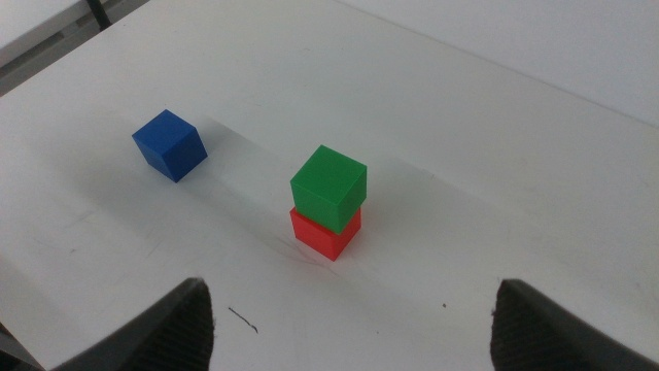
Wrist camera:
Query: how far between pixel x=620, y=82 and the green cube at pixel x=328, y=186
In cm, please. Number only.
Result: 39.9
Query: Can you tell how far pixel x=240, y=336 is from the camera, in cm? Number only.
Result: 43.7
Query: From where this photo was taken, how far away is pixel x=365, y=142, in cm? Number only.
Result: 55.5
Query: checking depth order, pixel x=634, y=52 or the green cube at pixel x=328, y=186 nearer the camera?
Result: green cube at pixel x=328, y=186
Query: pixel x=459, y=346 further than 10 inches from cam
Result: Yes
